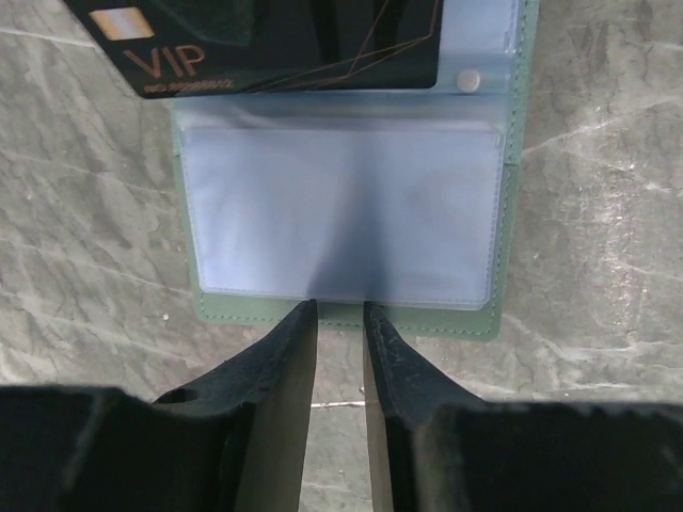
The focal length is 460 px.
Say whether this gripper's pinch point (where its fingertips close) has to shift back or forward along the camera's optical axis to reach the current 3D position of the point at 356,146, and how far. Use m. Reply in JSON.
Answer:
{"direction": "back", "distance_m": 0.021}

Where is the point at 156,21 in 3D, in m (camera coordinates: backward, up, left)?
(-0.101, 0.051, 0.040)

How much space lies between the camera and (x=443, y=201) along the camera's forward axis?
0.425 ft

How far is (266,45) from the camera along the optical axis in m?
0.107

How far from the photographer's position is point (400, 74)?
0.111 metres

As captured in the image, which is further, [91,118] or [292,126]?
[91,118]

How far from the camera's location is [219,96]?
132 millimetres

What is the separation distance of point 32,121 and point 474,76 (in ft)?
0.470

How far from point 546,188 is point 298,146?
0.073m

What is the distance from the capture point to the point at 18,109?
0.513 feet

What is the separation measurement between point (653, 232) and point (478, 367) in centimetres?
6.9

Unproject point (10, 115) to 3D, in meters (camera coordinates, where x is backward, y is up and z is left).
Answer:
(-0.158, 0.047, 0.111)

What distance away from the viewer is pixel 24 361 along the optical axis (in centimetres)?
19.8

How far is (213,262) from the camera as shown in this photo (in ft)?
0.498

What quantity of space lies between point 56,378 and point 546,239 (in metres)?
0.201

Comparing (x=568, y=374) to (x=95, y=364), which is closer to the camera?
(x=568, y=374)

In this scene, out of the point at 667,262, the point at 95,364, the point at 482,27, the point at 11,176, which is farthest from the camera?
the point at 95,364

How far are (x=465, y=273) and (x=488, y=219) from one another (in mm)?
18

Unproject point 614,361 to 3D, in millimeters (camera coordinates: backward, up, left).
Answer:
(-147, -35, -90)

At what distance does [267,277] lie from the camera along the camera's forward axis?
0.151 meters

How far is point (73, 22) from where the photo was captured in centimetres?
14.3

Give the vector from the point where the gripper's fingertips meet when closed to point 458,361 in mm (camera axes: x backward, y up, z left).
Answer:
(-9, -18, -41)

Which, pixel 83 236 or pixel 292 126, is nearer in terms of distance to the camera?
pixel 292 126

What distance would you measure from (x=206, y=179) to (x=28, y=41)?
7.3 centimetres

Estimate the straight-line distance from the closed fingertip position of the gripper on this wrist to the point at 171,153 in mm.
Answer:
75

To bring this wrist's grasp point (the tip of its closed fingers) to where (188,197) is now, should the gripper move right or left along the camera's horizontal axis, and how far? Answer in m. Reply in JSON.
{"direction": "left", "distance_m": 0.047}

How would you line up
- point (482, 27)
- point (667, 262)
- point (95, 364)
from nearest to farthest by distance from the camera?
point (482, 27) < point (667, 262) < point (95, 364)
